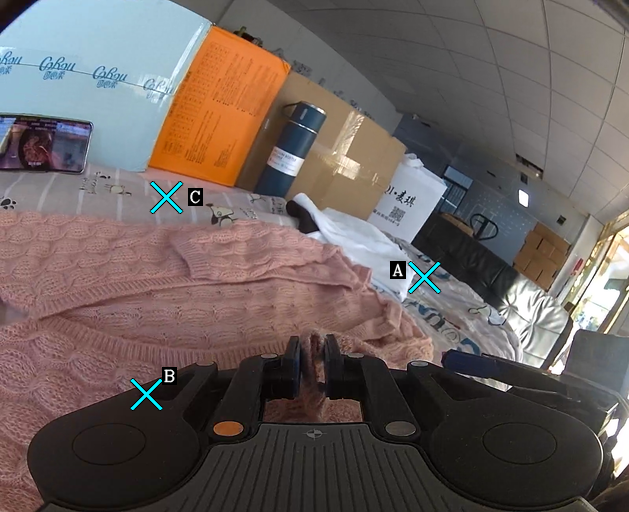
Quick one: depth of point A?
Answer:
Point A lies at roughly 63.8cm from the camera.
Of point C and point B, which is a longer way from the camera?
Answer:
Measured from the camera, the farther of point C and point B is point C.
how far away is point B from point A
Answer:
Between point A and point B, the distance is 64.2cm.
